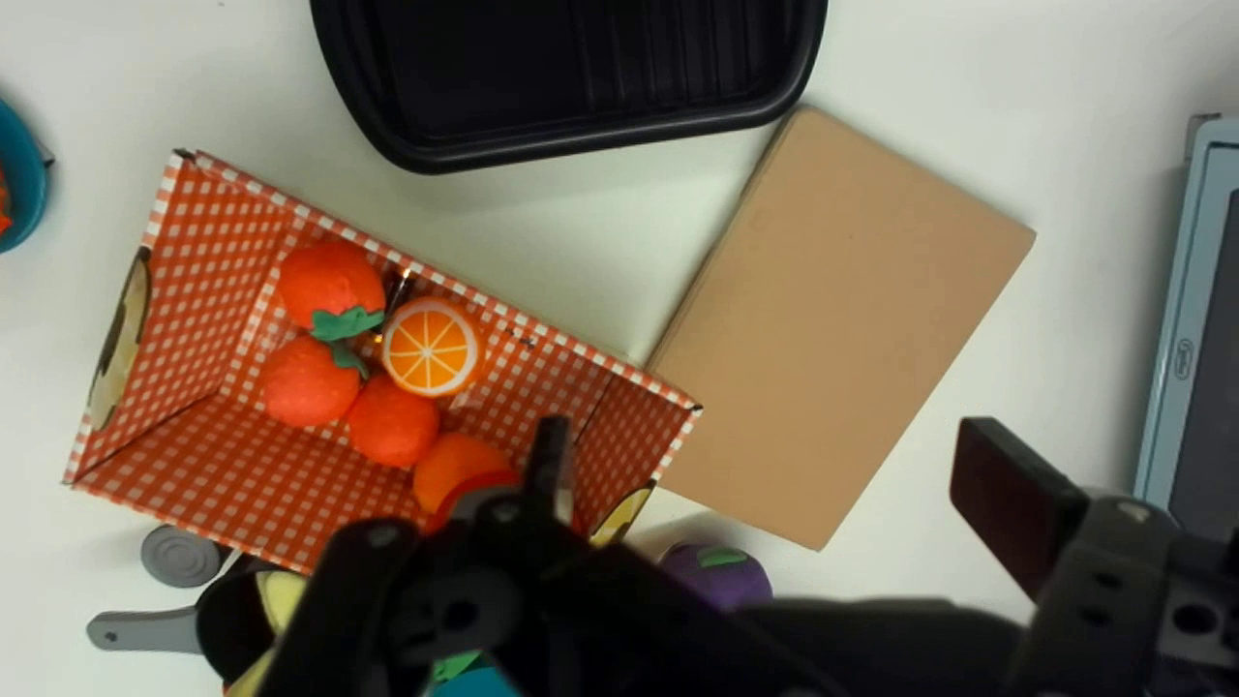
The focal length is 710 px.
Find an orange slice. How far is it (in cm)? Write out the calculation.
Position in the image: (432, 342)
Opposite edges: (386, 329), (480, 366)
Size in pixels = √((480 - 386)² + (366 - 329)²) = 101 px
Physical size ≈ 5.5 cm
Distance from the camera = focal length · physical size / size in pixels = 710 · 5.5 / 101 = 38.7 cm
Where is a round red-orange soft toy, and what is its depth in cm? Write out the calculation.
Position in the image: (393, 417)
Opposite edges: (354, 403), (430, 446)
Size in pixels = √((430 - 354)² + (446 - 403)²) = 87 px
Physical size ≈ 4.8 cm
Distance from the camera = focal length · physical size / size in pixels = 710 · 4.8 / 87 = 39.2 cm
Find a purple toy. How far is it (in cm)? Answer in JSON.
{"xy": [716, 569], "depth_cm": 45.6}
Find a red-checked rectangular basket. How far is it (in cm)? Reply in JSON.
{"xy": [259, 482], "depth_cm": 38.8}
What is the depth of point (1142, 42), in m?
0.407
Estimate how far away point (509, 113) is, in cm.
39.4
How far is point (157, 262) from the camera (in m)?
0.315
